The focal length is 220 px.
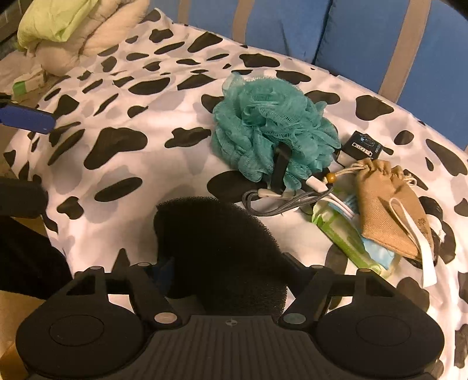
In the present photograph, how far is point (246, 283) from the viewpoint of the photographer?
0.378ft

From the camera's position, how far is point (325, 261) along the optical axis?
18.5cm

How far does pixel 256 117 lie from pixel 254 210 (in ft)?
0.294

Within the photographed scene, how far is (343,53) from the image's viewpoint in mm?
339

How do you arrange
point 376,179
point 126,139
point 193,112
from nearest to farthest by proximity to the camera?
1. point 376,179
2. point 126,139
3. point 193,112

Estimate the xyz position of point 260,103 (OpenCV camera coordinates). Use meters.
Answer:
(0.026, -0.088, 0.176)

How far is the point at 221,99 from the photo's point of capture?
326 millimetres

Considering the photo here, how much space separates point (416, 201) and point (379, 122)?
8.44 inches

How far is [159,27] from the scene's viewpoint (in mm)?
497

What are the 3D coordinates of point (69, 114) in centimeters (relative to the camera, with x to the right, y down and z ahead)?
(-33.3, -18.4, 33.5)

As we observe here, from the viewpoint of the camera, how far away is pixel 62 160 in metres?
0.261

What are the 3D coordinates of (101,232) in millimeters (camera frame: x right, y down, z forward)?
(-135, 30, 200)

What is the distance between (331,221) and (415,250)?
3.42 inches

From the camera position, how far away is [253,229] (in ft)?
0.411

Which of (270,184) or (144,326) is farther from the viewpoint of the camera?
(270,184)

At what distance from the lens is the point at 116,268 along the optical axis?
0.183 metres

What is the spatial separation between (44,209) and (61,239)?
0.265 ft

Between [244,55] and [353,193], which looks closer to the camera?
[353,193]

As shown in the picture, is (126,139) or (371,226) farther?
(126,139)

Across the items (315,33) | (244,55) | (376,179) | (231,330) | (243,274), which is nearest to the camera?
(231,330)

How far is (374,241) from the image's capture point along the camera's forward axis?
0.507 ft

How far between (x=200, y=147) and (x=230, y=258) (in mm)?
173

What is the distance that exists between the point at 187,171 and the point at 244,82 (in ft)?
0.380
